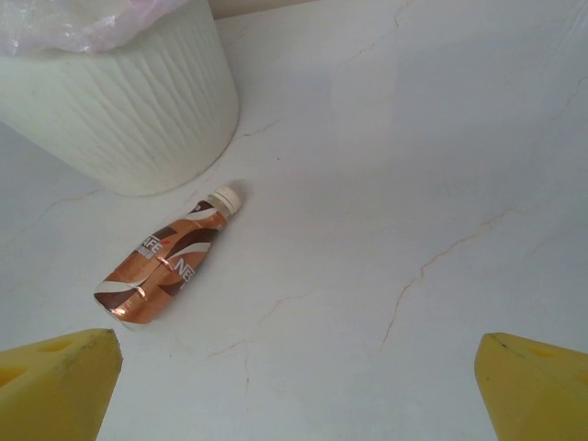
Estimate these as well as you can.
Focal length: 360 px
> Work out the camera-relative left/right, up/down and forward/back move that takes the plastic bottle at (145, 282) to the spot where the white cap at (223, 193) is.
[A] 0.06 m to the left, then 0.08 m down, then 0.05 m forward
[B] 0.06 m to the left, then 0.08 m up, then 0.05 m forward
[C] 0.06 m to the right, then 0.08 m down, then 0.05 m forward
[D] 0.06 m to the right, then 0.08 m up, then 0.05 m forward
D
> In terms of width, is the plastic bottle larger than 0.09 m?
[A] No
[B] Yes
A
